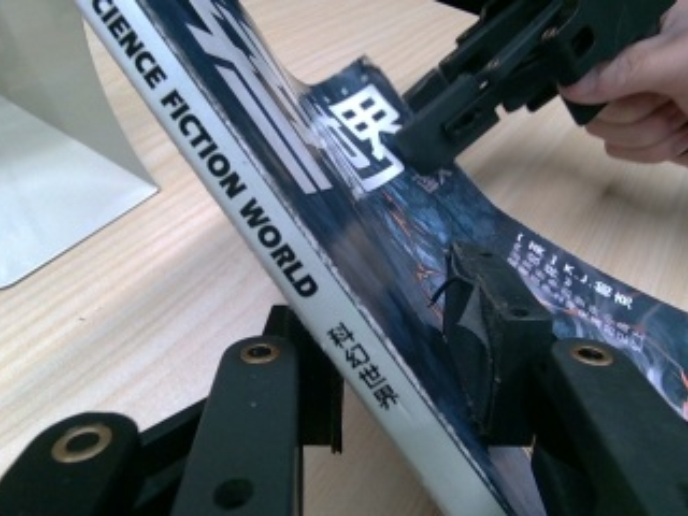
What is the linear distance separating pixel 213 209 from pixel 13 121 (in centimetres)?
13.3

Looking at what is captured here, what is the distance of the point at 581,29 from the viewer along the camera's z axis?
0.522 feet

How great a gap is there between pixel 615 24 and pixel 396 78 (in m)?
0.199

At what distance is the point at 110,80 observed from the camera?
0.992 ft

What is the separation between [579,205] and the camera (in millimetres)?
261

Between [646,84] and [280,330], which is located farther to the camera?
[646,84]

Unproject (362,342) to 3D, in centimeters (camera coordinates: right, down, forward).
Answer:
(0.3, 1.2, 6.7)

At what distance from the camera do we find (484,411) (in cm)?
7.8

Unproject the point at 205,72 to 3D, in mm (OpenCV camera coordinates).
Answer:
(-20, -27, 67)

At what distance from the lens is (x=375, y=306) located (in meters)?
0.072

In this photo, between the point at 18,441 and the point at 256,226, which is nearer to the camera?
the point at 256,226

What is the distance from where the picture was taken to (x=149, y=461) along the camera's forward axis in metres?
0.064

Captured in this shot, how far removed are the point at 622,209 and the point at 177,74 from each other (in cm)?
27.1

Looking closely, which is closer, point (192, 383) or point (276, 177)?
point (276, 177)

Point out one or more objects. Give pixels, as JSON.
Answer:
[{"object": "magazine", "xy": [407, 235]}]

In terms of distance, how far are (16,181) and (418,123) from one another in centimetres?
19.4

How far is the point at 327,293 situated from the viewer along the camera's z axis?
66mm

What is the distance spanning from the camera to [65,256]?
20.1 centimetres
